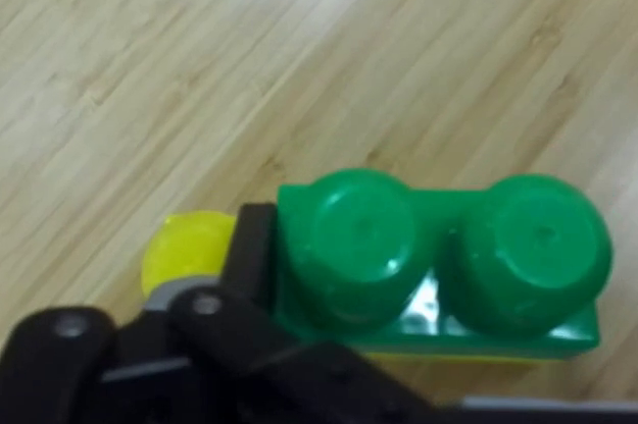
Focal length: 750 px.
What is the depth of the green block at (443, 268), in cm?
16.4
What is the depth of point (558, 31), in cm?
22.9
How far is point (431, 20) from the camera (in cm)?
23.4
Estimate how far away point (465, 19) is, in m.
0.233
